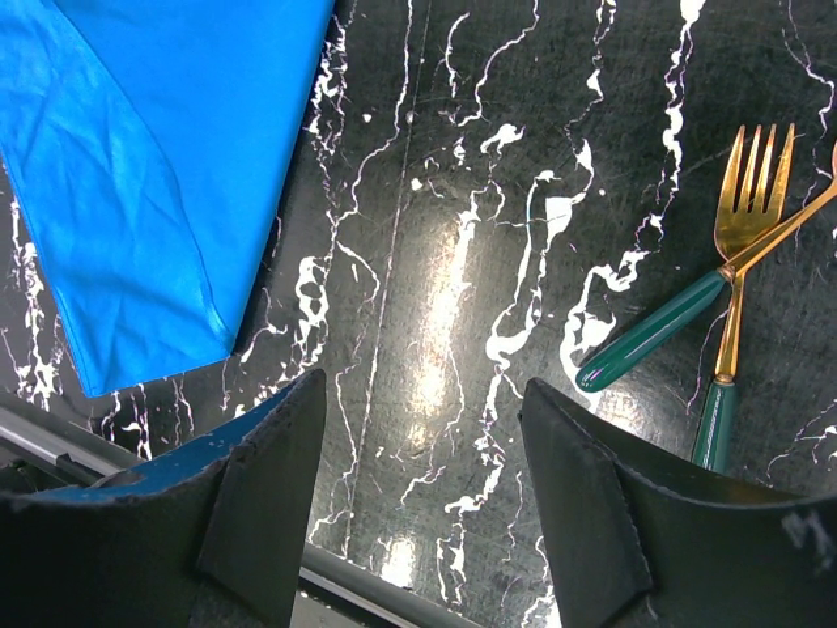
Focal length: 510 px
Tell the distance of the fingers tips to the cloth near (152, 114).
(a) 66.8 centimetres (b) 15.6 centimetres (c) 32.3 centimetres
(c) 32.3 centimetres
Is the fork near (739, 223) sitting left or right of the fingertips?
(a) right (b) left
(a) right
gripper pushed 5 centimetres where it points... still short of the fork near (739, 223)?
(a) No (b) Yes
(b) Yes
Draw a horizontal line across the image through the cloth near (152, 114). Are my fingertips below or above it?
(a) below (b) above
(a) below
